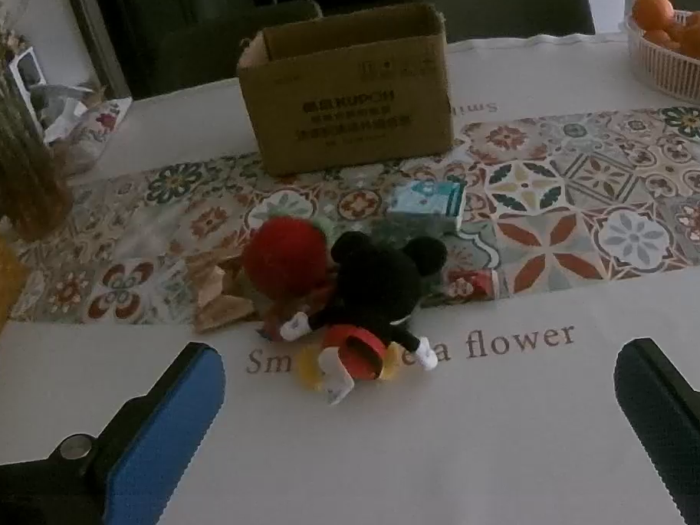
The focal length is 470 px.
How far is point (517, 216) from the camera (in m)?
0.477
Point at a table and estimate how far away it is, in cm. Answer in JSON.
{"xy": [527, 485], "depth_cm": 27.6}
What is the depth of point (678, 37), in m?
0.676
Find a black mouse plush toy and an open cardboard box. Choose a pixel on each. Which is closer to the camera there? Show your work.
Black mouse plush toy: pixel (375, 293), depth ≈ 34.1 cm
Open cardboard box: pixel (346, 86), depth ≈ 50.2 cm
Compare the depths: 34.1 < 50.2
Answer: black mouse plush toy
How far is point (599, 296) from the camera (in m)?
0.387
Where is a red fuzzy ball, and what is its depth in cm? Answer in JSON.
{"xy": [287, 255], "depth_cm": 38.6}
